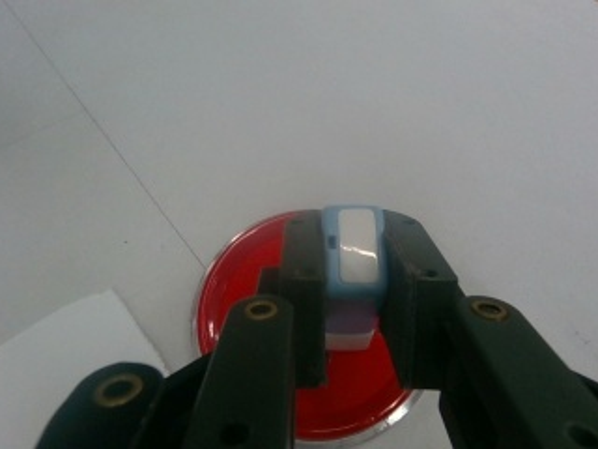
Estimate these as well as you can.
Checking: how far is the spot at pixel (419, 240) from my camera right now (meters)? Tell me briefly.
The spot at pixel (419, 240) lies at roughly 0.086 m from the camera.

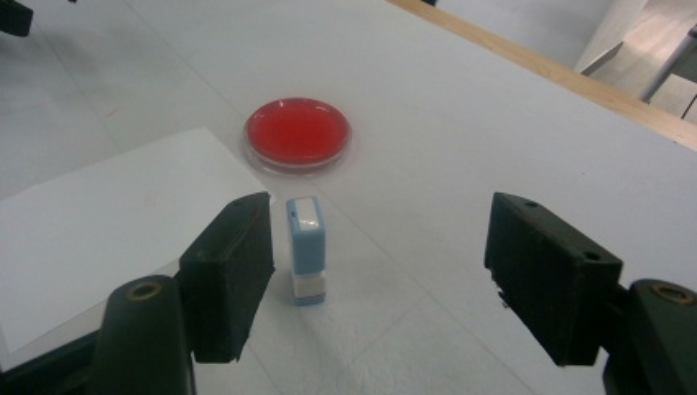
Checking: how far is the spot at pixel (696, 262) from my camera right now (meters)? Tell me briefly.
The spot at pixel (696, 262) lies at roughly 0.231 m from the camera.

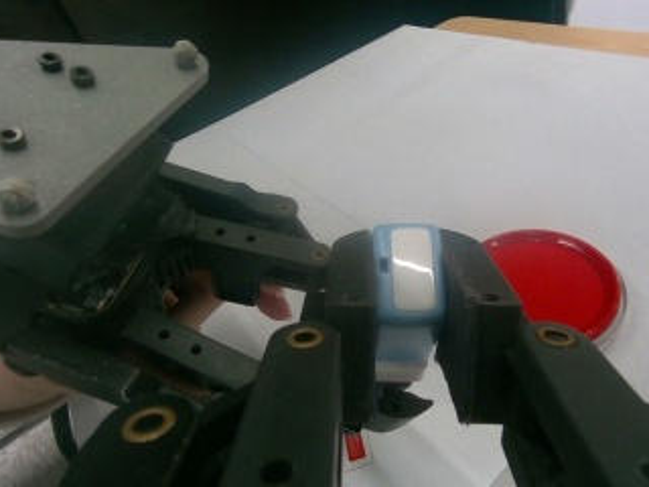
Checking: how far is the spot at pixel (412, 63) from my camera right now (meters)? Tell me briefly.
The spot at pixel (412, 63) lies at roughly 0.476 m from the camera.

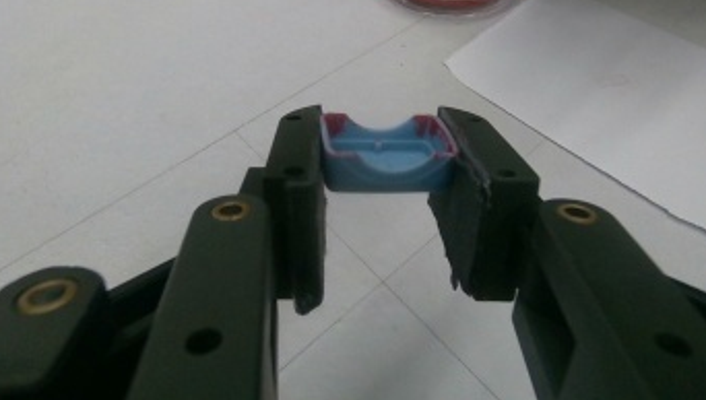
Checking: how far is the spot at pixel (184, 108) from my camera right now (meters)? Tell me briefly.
The spot at pixel (184, 108) lies at roughly 0.199 m from the camera.

